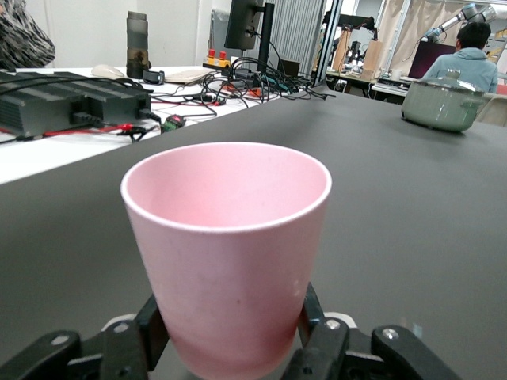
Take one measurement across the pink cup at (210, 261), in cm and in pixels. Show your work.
Actual span ≈ 5.3 cm
Endpoints: (143, 261), (312, 261)
Apparent span = 312 − 143 = 169 px
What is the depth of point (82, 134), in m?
0.52
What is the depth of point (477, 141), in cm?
100.9
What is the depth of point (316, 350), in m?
0.09
